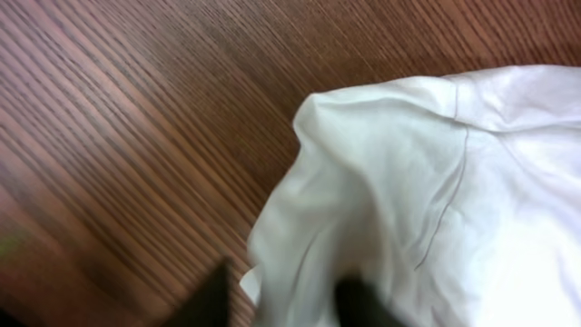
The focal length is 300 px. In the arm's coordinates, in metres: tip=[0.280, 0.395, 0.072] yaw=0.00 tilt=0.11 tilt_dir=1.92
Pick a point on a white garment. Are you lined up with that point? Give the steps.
White garment: at (424, 200)
Spot straight below the gripper: (293, 179)
Offset right in the image ~ 0.076 m
Offset up in the image ~ -0.012 m
Image right, in the arm's axes = (cos(yaw), sin(yaw)) = (cos(0.00), sin(0.00)) = (1.000, 0.000)
Image up, in the arm's axes = (-sin(yaw), cos(yaw)) = (0.000, 1.000)
Move = offset right * image right + offset up * image up = 0.076 * (1.000, 0.000) + (-0.012) * (0.000, 1.000) = (0.076, -0.012) m
Target = tip + move = (0.280, 0.395) + (0.076, -0.012) = (0.356, 0.383) m
Length of the move = sqrt(0.076**2 + (-0.012)**2) = 0.077 m
Lined up (within 0.02 m)? 0.077 >= 0.02, so no
